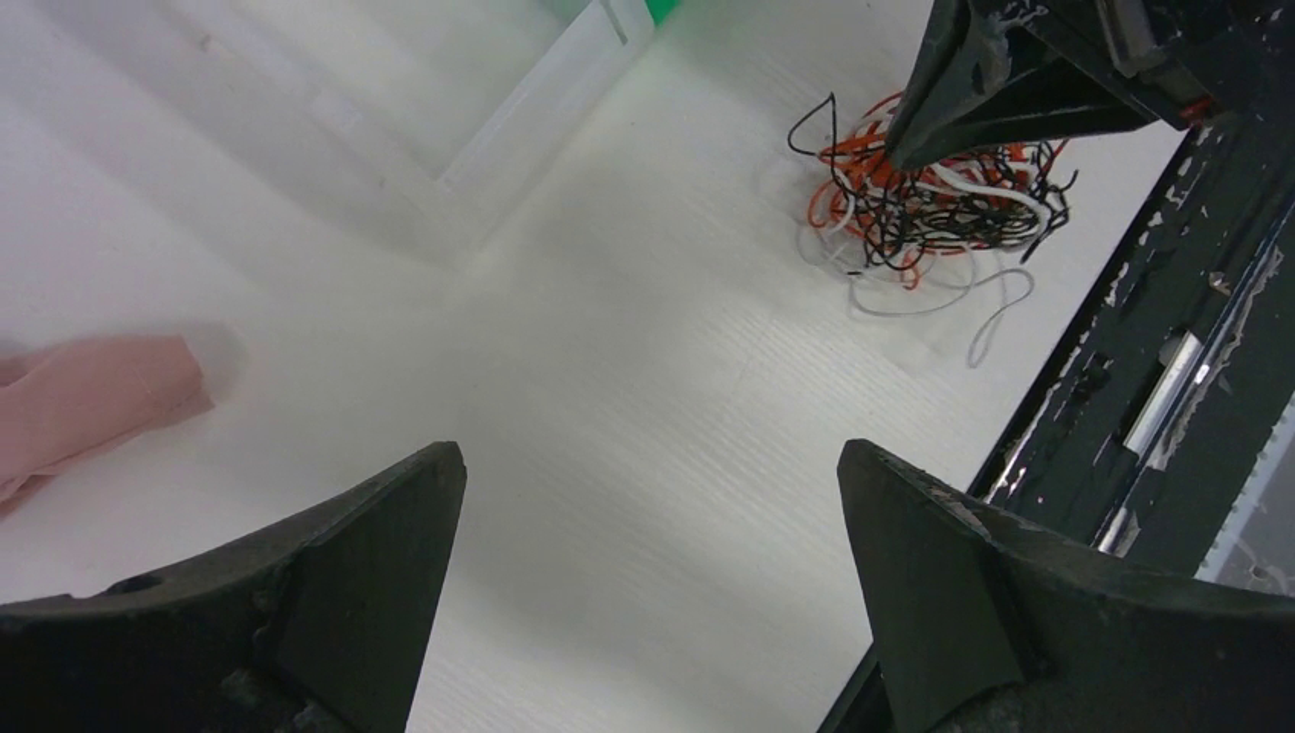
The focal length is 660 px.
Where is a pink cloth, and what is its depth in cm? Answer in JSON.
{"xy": [92, 390], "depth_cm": 21.7}
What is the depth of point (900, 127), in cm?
22.3
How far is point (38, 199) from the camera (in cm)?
25.8
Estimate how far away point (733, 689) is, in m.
0.291
